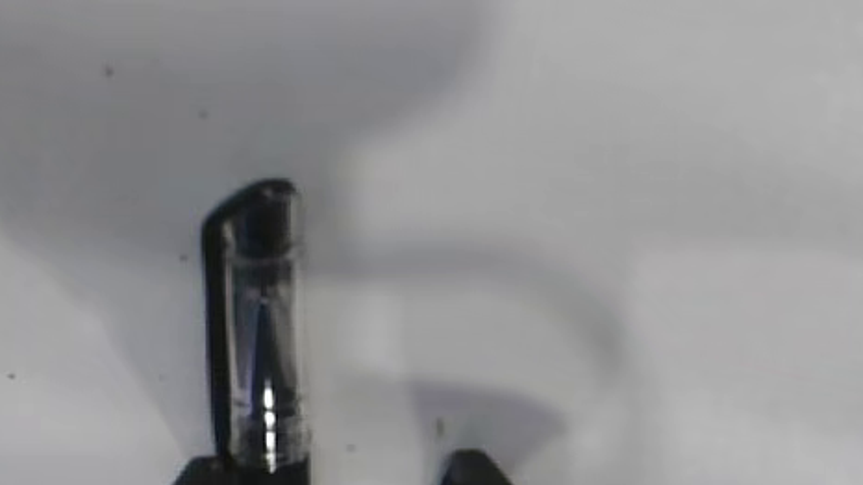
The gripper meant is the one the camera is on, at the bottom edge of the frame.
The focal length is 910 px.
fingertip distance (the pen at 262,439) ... 1.6cm
